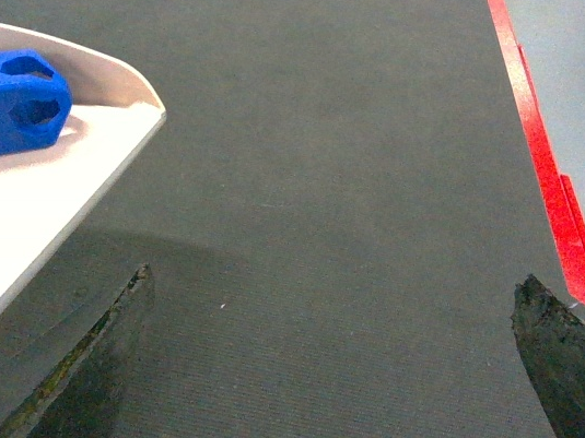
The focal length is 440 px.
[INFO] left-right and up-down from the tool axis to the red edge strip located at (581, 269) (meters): 0.245 right and 0.193 down
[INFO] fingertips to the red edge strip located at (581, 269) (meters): 0.386
